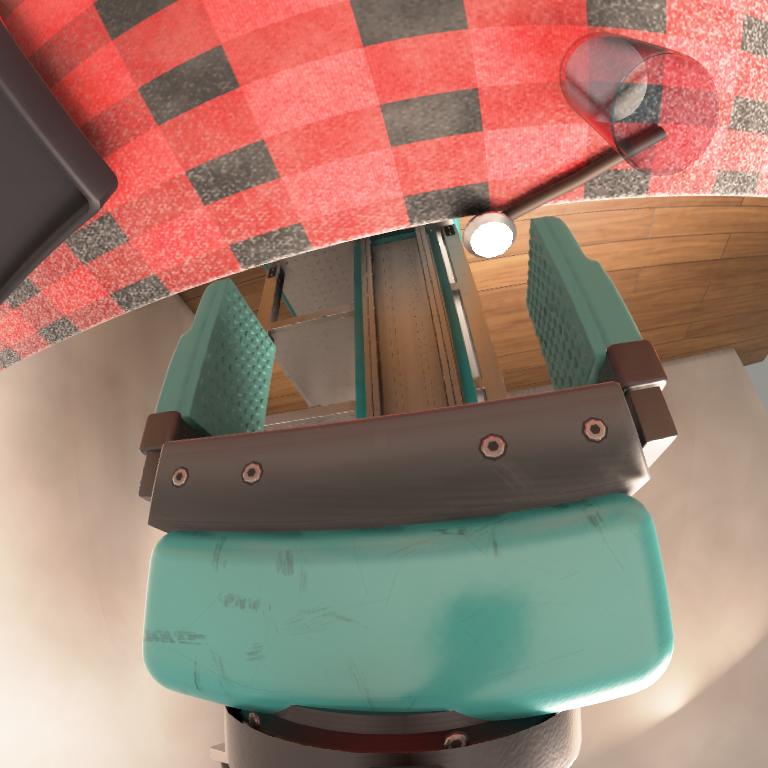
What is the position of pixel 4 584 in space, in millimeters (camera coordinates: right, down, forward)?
(-744, 393, 452)

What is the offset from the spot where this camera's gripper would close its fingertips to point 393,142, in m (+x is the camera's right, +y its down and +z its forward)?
(0.007, -0.156, 0.143)

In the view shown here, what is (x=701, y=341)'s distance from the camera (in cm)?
166.8

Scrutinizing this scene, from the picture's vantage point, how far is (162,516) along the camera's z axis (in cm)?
6.8

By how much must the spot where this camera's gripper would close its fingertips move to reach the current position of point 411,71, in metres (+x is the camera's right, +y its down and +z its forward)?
(0.019, -0.190, 0.094)

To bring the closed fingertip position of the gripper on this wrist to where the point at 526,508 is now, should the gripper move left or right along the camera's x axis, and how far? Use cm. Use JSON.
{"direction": "right", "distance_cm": 2.2}

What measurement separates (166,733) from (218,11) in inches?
55.55

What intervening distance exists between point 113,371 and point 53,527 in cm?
46.1

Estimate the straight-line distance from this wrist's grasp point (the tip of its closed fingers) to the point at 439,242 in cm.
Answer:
97.8

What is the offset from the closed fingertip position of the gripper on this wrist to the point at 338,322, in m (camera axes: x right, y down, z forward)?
(-0.105, -0.110, 0.780)

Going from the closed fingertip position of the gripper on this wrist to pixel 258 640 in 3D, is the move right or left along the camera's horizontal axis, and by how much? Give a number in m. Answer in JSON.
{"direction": "left", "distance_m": 0.020}

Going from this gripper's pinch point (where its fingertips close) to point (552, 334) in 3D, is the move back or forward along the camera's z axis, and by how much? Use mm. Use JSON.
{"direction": "back", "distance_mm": 23}

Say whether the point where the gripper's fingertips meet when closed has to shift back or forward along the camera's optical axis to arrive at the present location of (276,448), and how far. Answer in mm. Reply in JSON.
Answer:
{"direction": "back", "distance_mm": 56}

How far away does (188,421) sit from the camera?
0.306ft

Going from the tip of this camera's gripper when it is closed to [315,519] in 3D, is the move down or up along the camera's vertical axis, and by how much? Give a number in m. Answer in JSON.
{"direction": "down", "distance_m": 0.054}

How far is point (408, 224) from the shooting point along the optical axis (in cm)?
33.8

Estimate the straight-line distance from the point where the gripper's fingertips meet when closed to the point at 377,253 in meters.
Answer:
0.895

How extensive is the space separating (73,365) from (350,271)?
79.5 cm

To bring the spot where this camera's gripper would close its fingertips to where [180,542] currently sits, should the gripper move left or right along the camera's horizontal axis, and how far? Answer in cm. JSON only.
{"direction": "left", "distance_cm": 3.9}

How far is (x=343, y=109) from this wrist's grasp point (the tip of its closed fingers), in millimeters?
209
